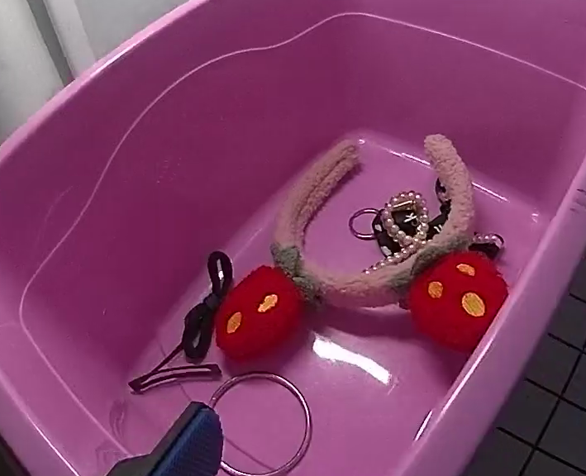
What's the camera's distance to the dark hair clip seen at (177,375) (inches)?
13.3 in
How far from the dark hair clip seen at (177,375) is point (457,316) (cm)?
19.4 cm
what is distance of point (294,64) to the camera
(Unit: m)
0.363 m
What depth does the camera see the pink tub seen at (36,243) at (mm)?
254 mm
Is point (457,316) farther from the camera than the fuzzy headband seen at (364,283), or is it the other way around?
The fuzzy headband seen at (364,283)
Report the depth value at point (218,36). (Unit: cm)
30.3 cm
